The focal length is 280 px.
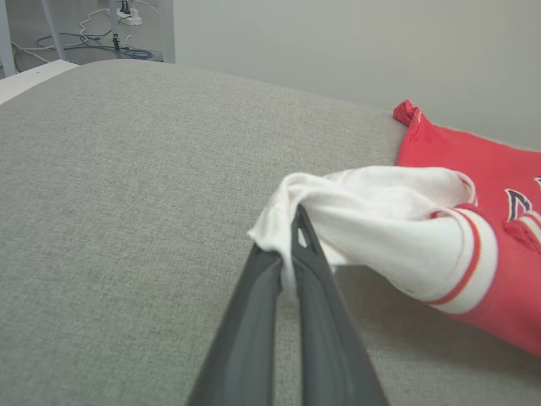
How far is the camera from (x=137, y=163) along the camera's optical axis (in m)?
0.219

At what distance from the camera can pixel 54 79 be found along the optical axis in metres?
0.321

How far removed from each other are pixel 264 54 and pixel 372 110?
1.092ft

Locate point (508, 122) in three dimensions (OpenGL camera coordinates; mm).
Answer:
(543, 183, -597)

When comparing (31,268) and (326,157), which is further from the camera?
(326,157)

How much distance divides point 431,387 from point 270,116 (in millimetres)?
263

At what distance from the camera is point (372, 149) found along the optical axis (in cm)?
28.5

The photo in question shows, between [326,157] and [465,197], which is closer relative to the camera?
[465,197]

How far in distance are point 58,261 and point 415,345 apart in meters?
0.211

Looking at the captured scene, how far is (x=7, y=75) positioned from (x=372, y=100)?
1073mm

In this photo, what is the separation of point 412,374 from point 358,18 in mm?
585

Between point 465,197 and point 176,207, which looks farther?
point 176,207

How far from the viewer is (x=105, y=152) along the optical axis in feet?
0.733

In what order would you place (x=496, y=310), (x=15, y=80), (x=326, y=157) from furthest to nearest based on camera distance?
(x=15, y=80) > (x=326, y=157) > (x=496, y=310)

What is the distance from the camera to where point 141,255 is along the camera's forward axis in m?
0.168

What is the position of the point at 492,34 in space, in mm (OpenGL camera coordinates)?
(422, 322, -488)

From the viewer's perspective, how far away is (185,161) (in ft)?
0.748

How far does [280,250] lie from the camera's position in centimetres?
7.4

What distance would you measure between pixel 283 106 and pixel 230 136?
100mm

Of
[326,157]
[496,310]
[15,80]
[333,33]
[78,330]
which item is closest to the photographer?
[496,310]

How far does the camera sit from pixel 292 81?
61.7cm

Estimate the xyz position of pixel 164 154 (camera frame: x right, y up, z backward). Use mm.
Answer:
(-88, 41, -231)

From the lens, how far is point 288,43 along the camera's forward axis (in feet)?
1.850
